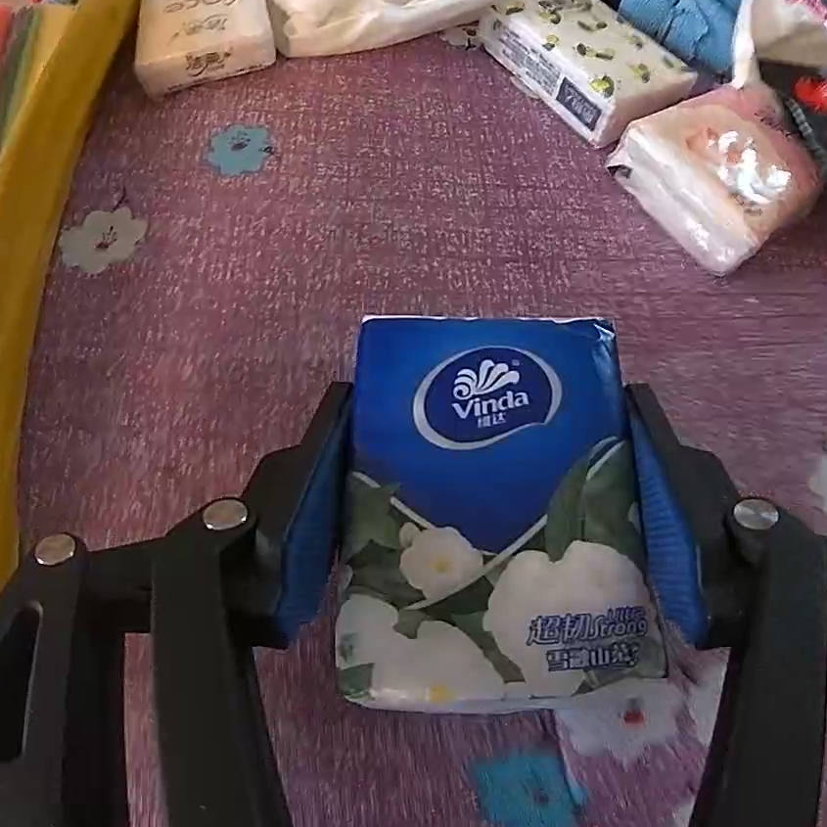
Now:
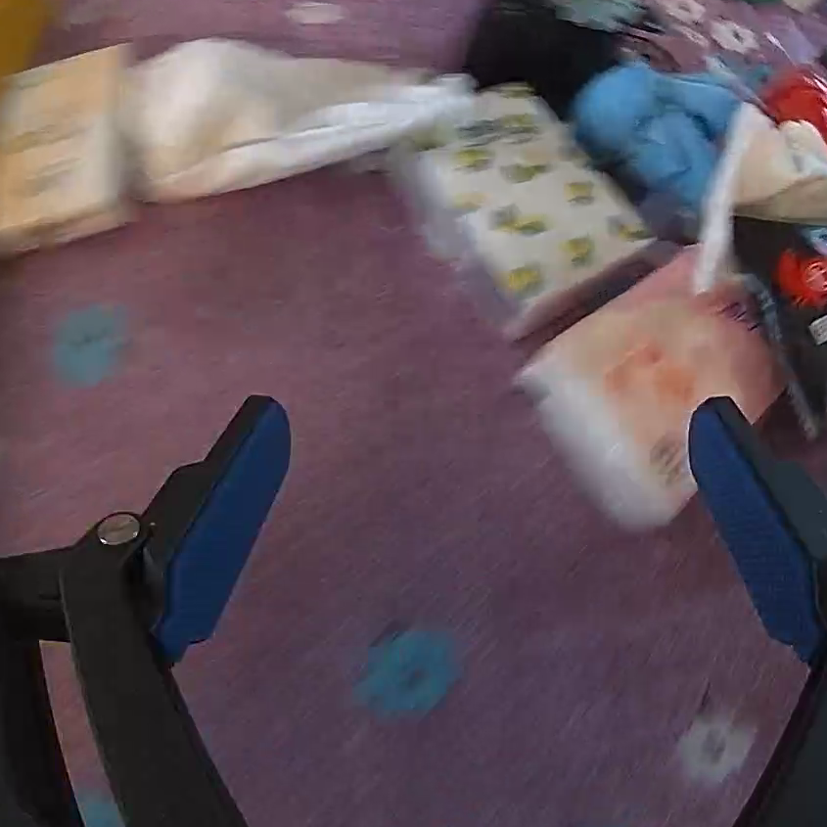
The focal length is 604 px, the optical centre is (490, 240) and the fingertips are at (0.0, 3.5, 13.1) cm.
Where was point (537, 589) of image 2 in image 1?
[655, 320]
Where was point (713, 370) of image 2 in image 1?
[764, 150]
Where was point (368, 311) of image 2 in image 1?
[477, 127]
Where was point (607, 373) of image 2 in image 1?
[681, 138]
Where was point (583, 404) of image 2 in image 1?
[666, 161]
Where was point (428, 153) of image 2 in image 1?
[513, 14]
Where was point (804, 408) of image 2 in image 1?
out of view
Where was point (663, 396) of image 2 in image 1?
[728, 158]
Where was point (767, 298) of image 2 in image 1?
[794, 105]
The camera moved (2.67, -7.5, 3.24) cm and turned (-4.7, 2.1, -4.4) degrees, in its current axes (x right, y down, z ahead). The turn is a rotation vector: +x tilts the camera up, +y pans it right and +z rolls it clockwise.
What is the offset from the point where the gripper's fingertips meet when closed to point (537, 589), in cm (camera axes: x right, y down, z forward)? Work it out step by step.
Same point in image 1: (655, 320)
Lens distortion: too large to triangulate
Depth by eye ≈ 13.3 cm
Right of the camera ≈ 1.2 cm
Down from the camera ≈ 8.8 cm
Offset = (right, down, depth) − fingertips = (1.2, 8.8, 13.3) − (0.0, 3.5, 13.1) = (1.2, 5.3, 0.2) cm
Between the fingers? no
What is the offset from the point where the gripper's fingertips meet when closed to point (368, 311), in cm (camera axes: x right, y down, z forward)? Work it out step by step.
Same point in image 1: (477, 127)
Lens distortion: small
Without the rotation = (477, 127) rotated by (4.7, -2.1, 4.4) degrees = (465, 73)
Shift in y = 73 − 311 = -238 px
Pixels from centre = 73 − 240 = -167 px
Depth = (focal length × move down − pixels from centre × move ahead) ÷ shift = (604 × (-7.5) − (-167) × 3.24) ÷ (-238) = (-4530 − (-541.08)) ÷ (-238) = -3988.92 ÷ (-238) = 16.8 cm
Right of the camera = (x − centre x) × depth ÷ focal length = (368 − 490) × 16.8 ÷ 604 = -3.4 cm
Down from the camera = (y − centre y) × depth ÷ focal length = (311 − 240) × 16.8 ÷ 604 = 2.0 cm
Offset = (right, down, depth) − fingertips = (-3.4, 2.0, 16.8) − (0.0, 3.5, 13.1) = (-3.4, -1.5, 3.7) cm
Between the fingers? no
